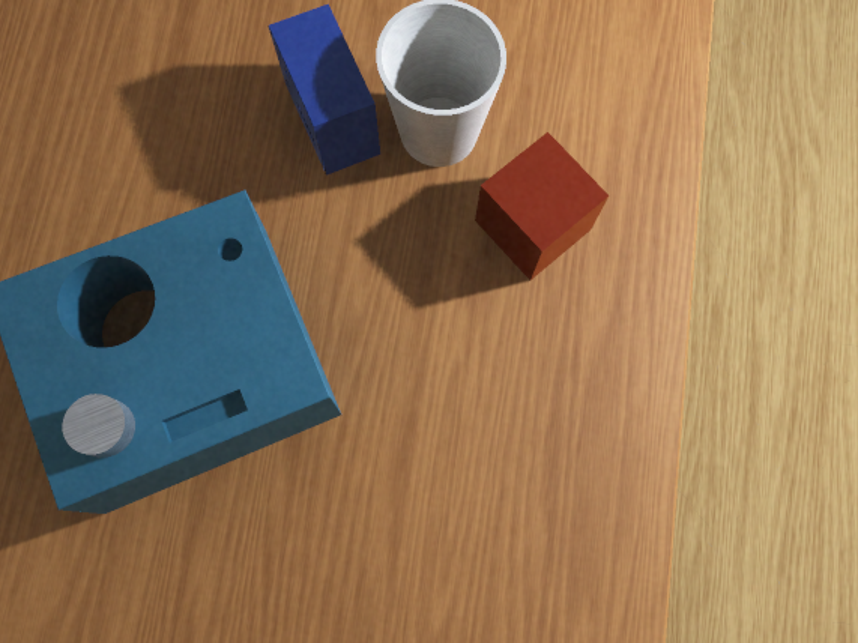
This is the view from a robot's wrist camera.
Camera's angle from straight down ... 15°
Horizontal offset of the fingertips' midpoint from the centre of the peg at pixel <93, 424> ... 0.173 meters
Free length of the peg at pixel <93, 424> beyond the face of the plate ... 0.014 meters
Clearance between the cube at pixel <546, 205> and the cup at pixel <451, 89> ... 0.029 meters
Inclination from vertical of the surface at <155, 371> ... 90°
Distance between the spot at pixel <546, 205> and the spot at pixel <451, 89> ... 0.112 meters
